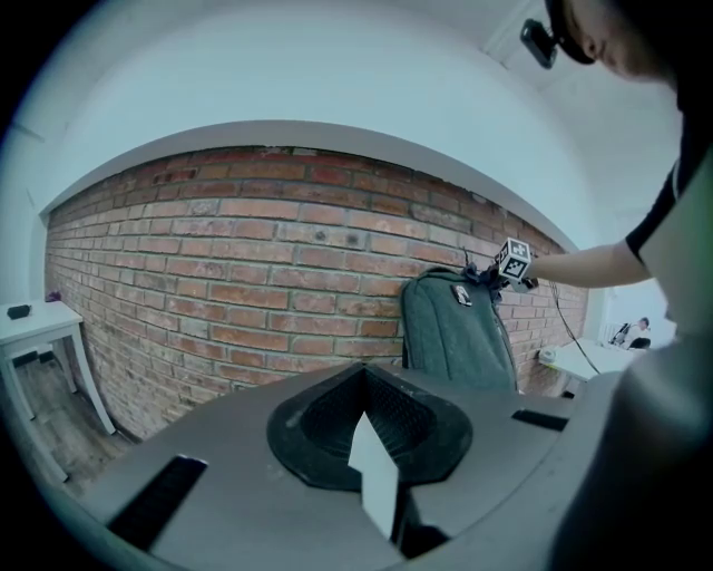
true distance point (287, 316) to the backpack at pixel (459, 334) (m):
0.399
less depth (point (466, 194) vs point (413, 132)):
point (413, 132)
point (351, 351) / point (439, 317) distance (m):
0.255
estimated depth of the backpack at pixel (459, 334) (m):
0.292
point (413, 132) to point (326, 303) straight line (m):
0.469
